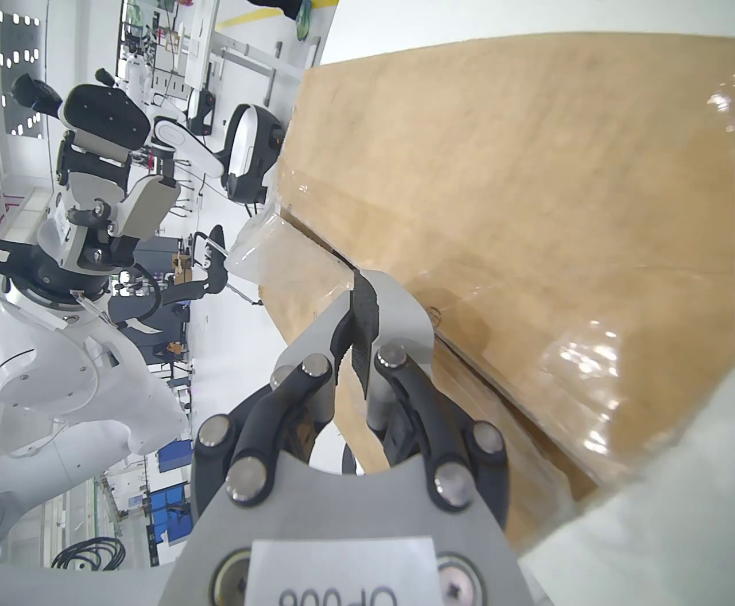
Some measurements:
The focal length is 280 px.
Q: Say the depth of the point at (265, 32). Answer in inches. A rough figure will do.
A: 90 inches
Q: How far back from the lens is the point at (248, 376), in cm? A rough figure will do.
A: 279 centimetres
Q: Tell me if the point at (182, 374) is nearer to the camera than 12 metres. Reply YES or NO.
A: YES
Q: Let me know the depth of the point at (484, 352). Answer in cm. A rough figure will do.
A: 10 centimetres
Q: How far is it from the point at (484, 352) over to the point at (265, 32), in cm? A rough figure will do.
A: 334 centimetres
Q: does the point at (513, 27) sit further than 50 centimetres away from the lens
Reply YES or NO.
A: NO
